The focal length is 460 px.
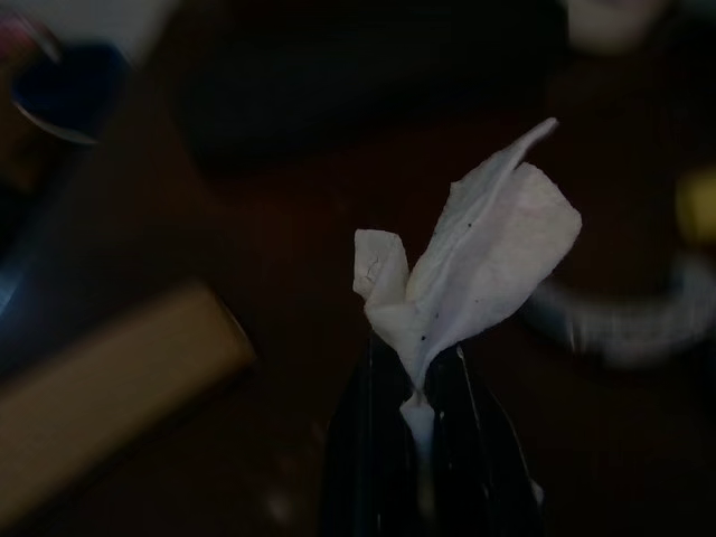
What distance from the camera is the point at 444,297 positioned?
84mm

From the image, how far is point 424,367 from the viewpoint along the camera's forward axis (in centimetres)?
8.1

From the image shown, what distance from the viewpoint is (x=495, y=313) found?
0.088 m

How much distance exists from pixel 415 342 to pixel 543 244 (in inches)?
1.41

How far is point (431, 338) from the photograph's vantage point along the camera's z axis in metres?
0.082

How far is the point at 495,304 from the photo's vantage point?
88 mm

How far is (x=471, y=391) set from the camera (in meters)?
0.077

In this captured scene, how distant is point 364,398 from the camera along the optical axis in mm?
76

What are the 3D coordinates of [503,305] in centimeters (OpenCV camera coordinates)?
(2.8, 0.7, 8.9)

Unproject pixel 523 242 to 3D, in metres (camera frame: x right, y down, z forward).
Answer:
(0.033, -0.005, 0.092)

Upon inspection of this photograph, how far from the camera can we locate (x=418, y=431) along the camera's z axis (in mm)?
74

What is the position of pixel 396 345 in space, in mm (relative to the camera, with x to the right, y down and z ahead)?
(6, 14, 82)

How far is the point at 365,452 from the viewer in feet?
0.224
